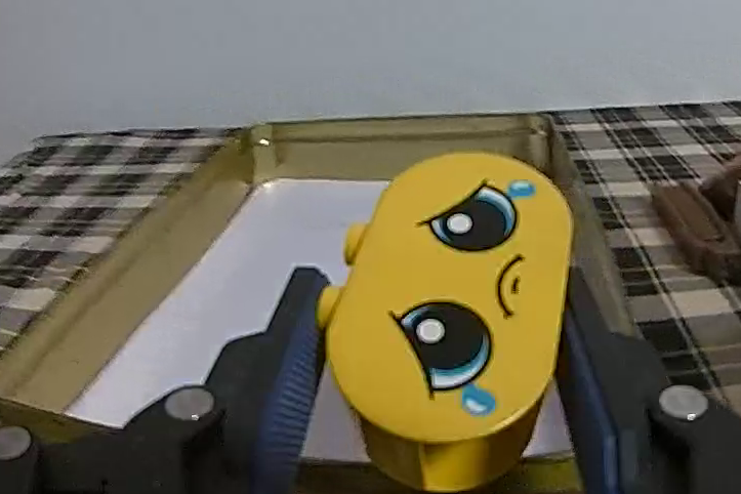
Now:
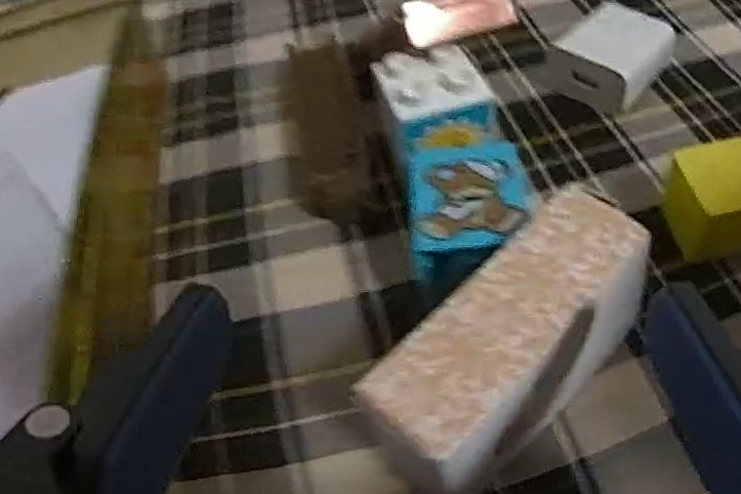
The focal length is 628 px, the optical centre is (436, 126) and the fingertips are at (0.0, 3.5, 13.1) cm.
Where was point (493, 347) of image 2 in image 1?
out of view
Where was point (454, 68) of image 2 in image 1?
out of view
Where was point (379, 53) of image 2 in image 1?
out of view
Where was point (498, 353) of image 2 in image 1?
out of view
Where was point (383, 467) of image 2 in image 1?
out of view
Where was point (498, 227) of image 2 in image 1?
out of view
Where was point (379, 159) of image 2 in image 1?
[737, 241]
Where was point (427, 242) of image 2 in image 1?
out of view
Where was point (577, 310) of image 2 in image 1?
out of view
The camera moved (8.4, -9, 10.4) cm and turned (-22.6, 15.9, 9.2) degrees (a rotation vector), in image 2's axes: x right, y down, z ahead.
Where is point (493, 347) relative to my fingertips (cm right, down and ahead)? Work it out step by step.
Match in image 1: out of view, so can't triangulate
Depth ≈ 11.4 cm
Right of the camera ≈ 1.1 cm
Down from the camera ≈ 4.2 cm
From the fingertips = (right, down, depth) - fingertips = (1.1, 4.2, 11.4) - (0.0, 3.5, 13.1) = (1.1, 0.7, -1.7) cm
Is that point where the fingertips would close? yes
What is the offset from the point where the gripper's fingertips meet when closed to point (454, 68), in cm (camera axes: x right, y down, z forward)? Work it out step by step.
Match in image 1: out of view, so can't triangulate
Depth ≈ 19.7 cm
Right of the camera = (x - centre x) × depth / focal length = (454 - 436) × 19.7 / 628 = 0.6 cm
Down from the camera = (y - centre y) × depth / focal length = (68 - 126) × 19.7 / 628 = -1.8 cm
From the fingertips = (right, down, depth) - fingertips = (0.6, -1.8, 19.7) - (0.0, 3.5, 13.1) = (0.6, -5.3, 6.6) cm
Is that point where the fingertips would close? no
